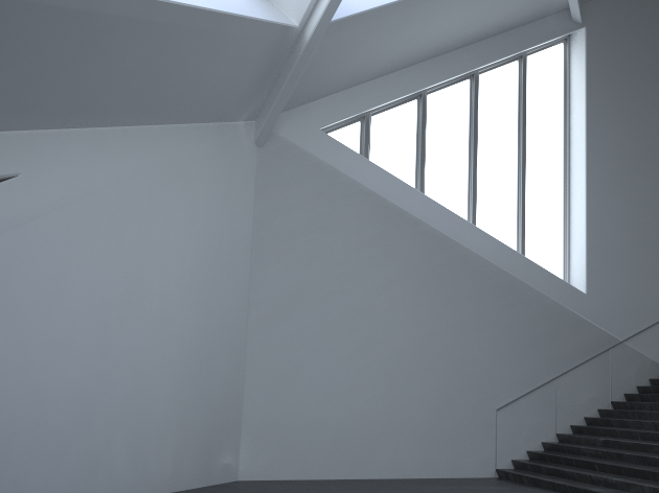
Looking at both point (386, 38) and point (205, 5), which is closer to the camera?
point (205, 5)

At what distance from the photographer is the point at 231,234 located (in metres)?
14.9

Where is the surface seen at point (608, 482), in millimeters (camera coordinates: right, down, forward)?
(4296, 3633, 14183)

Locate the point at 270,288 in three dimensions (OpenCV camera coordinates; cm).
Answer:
(-99, 71, 1570)

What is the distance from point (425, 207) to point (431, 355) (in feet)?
9.12

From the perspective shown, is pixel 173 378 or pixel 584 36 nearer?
pixel 173 378

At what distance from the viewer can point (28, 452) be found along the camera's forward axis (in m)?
10.0

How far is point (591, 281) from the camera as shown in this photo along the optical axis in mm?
19268

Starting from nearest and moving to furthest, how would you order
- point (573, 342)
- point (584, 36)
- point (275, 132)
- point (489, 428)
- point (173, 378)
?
point (173, 378)
point (275, 132)
point (489, 428)
point (573, 342)
point (584, 36)

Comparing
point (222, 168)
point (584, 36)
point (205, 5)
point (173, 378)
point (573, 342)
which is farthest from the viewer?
point (584, 36)

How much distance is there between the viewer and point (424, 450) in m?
16.8

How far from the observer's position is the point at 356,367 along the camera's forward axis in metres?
16.3

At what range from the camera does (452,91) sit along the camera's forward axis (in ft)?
61.9

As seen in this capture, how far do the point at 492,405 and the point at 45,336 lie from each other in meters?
9.83

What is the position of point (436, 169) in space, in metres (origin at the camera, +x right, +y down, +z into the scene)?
(2.14, -1.53, 18.44)

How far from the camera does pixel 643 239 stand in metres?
20.2

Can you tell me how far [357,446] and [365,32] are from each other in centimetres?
712

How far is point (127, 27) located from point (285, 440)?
7.78 metres

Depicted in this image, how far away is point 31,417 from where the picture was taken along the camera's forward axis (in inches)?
397

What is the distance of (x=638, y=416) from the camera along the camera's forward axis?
57.3 ft

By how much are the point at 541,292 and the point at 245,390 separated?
6695mm

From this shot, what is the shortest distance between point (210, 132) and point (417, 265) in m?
4.99

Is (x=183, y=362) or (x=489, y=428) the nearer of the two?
(x=183, y=362)
